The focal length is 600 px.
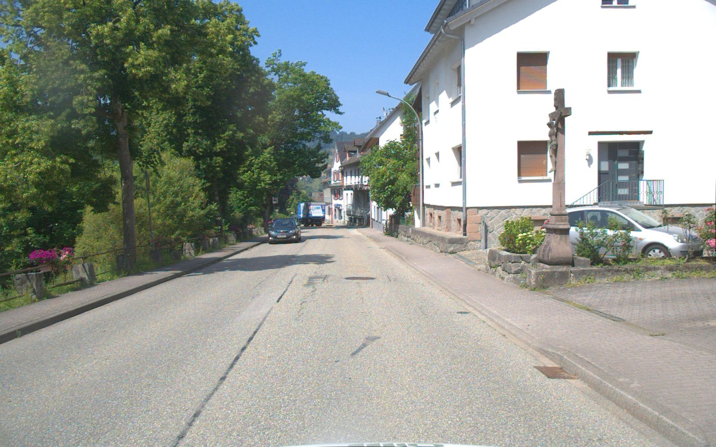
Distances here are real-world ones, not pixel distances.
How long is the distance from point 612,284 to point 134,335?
8.57 metres

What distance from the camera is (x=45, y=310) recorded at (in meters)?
10.4

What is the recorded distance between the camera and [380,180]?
36394 mm

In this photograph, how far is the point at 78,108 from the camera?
48.0ft

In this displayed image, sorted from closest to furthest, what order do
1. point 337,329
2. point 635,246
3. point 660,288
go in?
point 337,329
point 660,288
point 635,246

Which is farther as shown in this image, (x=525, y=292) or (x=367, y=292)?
(x=367, y=292)

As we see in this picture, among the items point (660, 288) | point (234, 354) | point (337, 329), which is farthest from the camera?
point (660, 288)

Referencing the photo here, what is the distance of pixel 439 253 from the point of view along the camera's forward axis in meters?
22.2

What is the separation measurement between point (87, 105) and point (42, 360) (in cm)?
940

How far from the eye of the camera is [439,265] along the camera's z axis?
1857 cm

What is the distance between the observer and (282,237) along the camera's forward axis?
117 feet

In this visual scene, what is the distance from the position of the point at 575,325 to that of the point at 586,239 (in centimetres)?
500

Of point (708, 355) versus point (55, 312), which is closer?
point (708, 355)

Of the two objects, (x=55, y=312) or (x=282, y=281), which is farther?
(x=282, y=281)

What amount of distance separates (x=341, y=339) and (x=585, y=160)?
15.7 metres

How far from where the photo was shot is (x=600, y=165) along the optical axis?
71.6 feet

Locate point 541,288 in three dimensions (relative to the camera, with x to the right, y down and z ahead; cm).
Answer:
(356, 131, 1209)

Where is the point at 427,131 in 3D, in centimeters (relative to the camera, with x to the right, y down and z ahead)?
(316, -422, 3002)

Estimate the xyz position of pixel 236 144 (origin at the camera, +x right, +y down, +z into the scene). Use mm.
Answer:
(-7528, -4240, 35540)

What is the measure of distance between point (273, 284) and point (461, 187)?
1011cm

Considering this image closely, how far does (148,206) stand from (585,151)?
16839 millimetres

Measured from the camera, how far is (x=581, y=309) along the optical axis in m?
9.60

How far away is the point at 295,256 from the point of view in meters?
24.2
